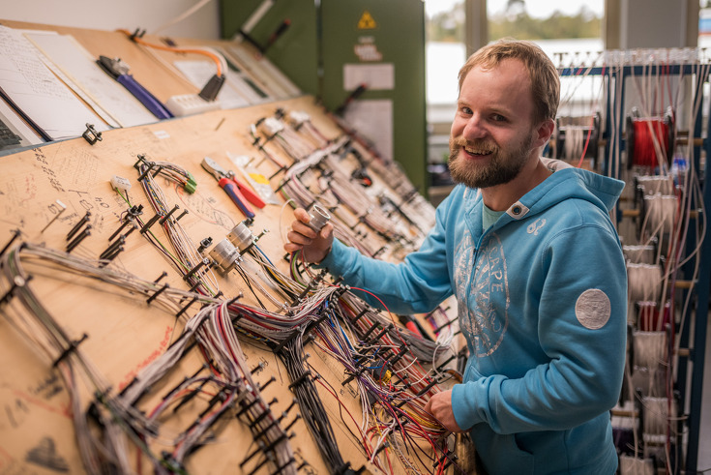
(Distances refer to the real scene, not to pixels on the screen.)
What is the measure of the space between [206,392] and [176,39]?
2.22m

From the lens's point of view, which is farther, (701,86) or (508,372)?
(701,86)

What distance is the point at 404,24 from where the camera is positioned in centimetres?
360

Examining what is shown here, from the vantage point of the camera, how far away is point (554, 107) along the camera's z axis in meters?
1.49

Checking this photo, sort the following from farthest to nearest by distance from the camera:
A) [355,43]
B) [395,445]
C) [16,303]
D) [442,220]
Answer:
1. [355,43]
2. [442,220]
3. [395,445]
4. [16,303]

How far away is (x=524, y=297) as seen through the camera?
4.62 feet

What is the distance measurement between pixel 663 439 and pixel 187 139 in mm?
2199

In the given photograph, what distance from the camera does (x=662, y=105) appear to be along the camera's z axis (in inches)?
89.7

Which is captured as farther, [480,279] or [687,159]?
[687,159]

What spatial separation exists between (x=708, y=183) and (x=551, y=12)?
3.50 meters

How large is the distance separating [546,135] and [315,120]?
2062mm

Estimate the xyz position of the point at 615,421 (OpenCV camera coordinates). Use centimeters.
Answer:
(141, 100, 317)

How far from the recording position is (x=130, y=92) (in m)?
2.14

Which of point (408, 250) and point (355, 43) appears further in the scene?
point (355, 43)

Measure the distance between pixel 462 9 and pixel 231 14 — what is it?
7.42 ft

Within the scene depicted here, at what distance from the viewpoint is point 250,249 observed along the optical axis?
1623 millimetres

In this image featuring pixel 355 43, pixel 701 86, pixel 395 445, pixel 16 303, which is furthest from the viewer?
pixel 355 43

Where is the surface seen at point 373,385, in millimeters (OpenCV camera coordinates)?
(48, 384, 1514)

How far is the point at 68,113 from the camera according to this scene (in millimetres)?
1754

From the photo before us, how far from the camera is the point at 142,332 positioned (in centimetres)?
118

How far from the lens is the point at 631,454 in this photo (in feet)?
8.00

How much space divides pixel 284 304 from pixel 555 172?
77 centimetres

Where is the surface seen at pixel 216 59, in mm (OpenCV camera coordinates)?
(-600, -767, 2516)
